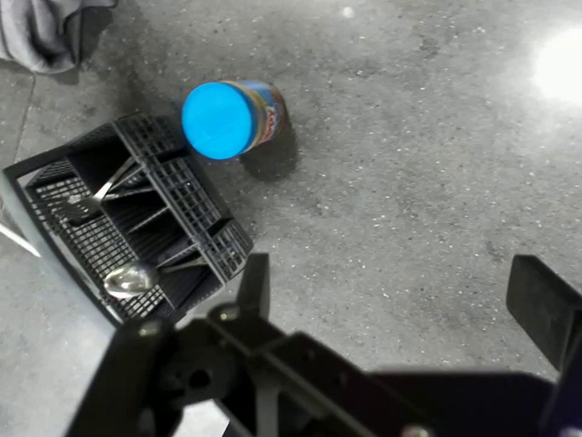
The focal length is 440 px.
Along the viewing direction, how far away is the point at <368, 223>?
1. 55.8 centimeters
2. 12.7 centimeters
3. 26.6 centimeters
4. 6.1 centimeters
1.
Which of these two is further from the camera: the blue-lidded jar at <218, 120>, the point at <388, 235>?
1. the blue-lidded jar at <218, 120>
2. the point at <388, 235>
2.
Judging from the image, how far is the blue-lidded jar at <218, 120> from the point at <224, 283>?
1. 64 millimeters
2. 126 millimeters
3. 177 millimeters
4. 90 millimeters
3.
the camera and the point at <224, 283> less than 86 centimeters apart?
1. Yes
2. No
1.
